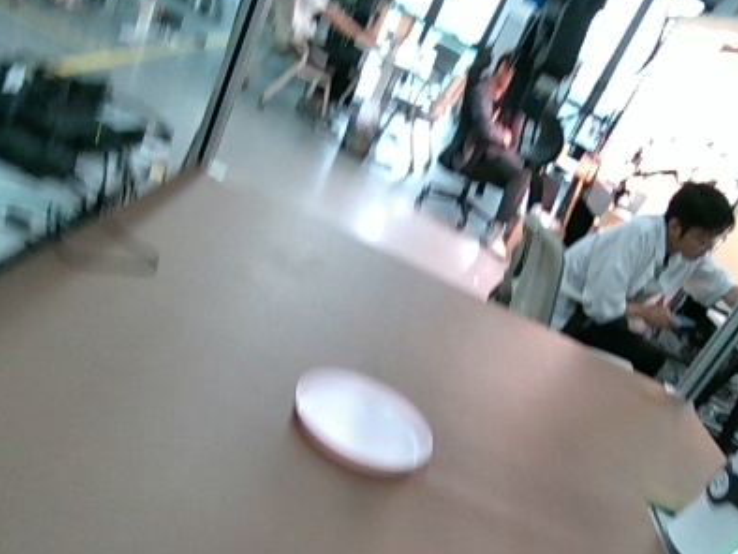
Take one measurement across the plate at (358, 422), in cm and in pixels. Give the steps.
Real size ~ 18.7 cm
Edges: (294, 400), (431, 445)
Apparent size = sqrt((431 - 294)**2 + (445 - 400)**2) = 144 px
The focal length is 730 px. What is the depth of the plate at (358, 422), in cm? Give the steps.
Distance from the camera = focal length * real size / apparent size = 730 * 18.7 / 144 = 94.8 cm
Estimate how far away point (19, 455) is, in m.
0.631
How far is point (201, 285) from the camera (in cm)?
106.0
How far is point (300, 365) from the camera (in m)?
1.001
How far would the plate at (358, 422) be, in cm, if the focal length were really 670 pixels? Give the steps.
Distance from the camera = focal length * real size / apparent size = 670 * 18.7 / 144 = 87.0 cm
